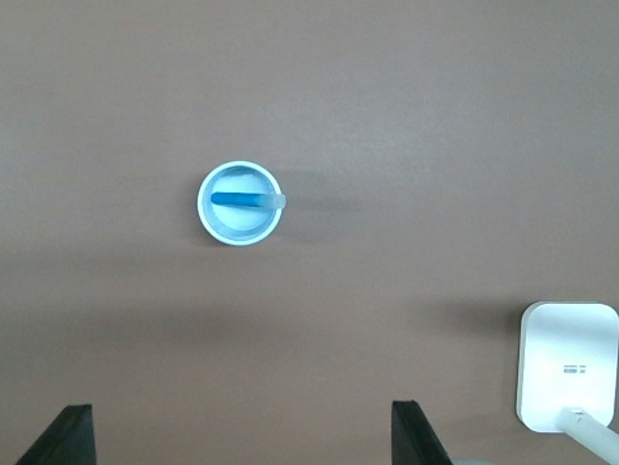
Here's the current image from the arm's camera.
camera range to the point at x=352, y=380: 66 cm
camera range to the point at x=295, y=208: 63 cm
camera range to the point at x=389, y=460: 67 cm
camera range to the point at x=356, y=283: 65 cm
